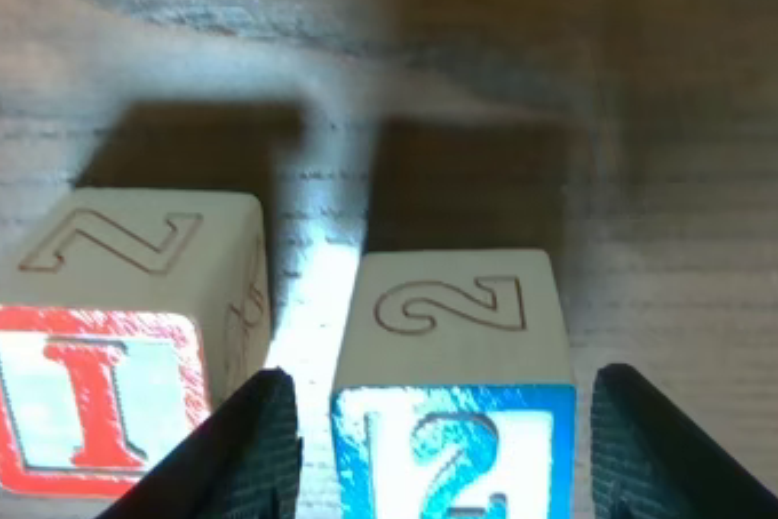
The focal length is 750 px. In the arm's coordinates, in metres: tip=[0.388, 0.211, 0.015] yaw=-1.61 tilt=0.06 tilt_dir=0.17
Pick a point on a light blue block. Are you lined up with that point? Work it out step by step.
Light blue block: pixel (454, 451)
Spot straight below the gripper: (433, 424)
Offset right in the picture ≈ 0.003 m
Offset up in the picture ≈ 0.004 m
Picture right, in the arm's axes = (cos(yaw), sin(yaw)) = (cos(-1.61), sin(-1.61)) = (-0.039, -0.999)
Picture up, in the arm's axes = (-sin(yaw), cos(yaw)) = (0.999, -0.039)
Move = offset right × picture right + offset up × picture up = 0.003 × (-0.039, -0.999) + 0.004 × (0.999, -0.039) = (0.004, -0.003) m
Goal = tip + move = (0.388, 0.211) + (0.004, -0.003) = (0.392, 0.208) m
Distance to move = √(0.004² + (-0.003)²) = 0.005 m
Lined up (within 0.02 m)? 0.005 < 0.02, so yes
